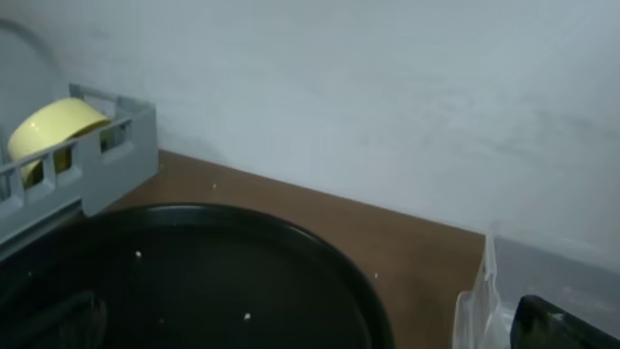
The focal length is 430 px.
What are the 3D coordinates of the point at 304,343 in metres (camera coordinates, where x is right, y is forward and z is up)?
(-0.005, 0.387, -0.151)

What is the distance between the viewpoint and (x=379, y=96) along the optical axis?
0.60 m

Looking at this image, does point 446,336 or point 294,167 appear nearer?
point 446,336

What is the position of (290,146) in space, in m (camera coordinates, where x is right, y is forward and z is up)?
(-0.030, 0.663, 0.044)

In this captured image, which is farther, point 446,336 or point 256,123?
point 256,123

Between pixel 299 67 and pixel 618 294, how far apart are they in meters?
0.46

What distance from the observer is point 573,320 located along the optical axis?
0.08 metres

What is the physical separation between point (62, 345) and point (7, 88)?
604mm

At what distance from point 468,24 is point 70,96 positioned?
586mm

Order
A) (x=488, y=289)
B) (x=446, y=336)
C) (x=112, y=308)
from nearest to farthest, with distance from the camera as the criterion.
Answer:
(x=488, y=289)
(x=112, y=308)
(x=446, y=336)

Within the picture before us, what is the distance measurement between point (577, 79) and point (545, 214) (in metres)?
0.19

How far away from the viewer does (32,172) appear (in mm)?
430

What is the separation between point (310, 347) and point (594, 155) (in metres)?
0.45

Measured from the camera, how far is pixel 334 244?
54.8cm

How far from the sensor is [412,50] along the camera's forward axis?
0.57 meters

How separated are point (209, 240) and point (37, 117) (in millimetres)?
232

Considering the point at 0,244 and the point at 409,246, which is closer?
the point at 0,244

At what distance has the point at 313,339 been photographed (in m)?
0.39

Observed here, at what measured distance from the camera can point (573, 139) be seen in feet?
1.83

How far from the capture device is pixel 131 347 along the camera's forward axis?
0.35 meters

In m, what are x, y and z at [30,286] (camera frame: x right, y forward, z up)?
(-0.259, 0.394, -0.104)

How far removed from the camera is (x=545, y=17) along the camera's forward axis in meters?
0.51

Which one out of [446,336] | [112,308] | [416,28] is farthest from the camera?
[416,28]
